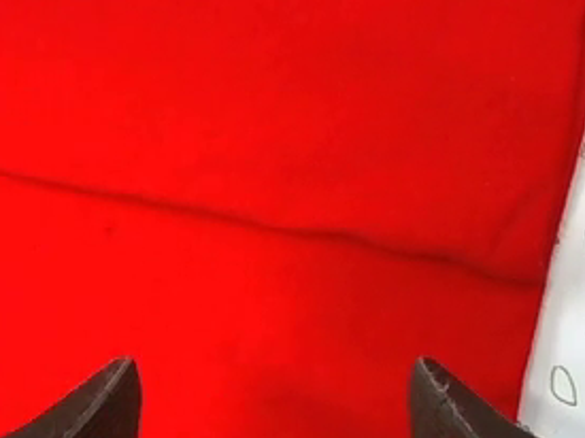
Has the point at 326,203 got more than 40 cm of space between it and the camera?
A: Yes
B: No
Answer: B: No
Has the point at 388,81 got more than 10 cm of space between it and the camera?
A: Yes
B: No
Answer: A: Yes
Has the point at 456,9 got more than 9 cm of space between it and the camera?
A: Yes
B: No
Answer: A: Yes
